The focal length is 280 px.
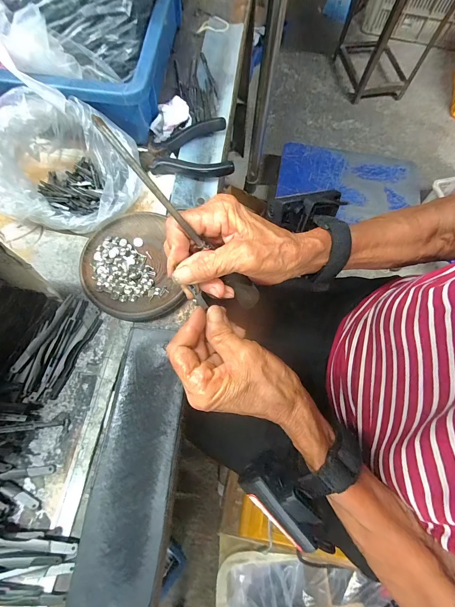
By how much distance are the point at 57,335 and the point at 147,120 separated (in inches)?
10.84

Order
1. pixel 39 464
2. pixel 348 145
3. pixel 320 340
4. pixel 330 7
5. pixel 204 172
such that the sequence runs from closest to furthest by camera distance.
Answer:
pixel 39 464 < pixel 204 172 < pixel 320 340 < pixel 348 145 < pixel 330 7

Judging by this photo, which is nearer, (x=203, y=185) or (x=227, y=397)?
(x=227, y=397)

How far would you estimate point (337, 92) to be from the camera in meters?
1.33

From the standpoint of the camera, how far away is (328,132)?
1.24 meters

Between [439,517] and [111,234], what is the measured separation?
0.36 metres

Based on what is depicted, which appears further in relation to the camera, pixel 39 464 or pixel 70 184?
pixel 70 184

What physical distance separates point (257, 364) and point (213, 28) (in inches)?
19.37

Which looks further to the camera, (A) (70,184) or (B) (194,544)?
(B) (194,544)

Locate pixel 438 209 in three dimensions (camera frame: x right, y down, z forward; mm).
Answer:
(209, -92, 278)

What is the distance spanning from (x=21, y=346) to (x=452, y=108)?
1.81 meters

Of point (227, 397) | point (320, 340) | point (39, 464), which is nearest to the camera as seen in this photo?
point (227, 397)

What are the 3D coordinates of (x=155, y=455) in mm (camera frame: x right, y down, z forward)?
(-59, 123, 229)

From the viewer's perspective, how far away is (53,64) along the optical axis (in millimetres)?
281

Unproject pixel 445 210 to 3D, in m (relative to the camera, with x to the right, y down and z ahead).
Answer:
(0.210, -0.089, 0.271)

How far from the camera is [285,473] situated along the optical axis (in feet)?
0.74

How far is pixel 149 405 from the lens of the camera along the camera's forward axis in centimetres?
24.3

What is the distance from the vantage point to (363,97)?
129.9 cm

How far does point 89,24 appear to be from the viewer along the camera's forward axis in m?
0.30

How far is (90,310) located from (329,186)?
0.98 metres

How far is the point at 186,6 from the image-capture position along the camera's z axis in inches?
17.61

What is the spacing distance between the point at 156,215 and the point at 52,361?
6.80 inches

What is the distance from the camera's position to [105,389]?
0.26 m
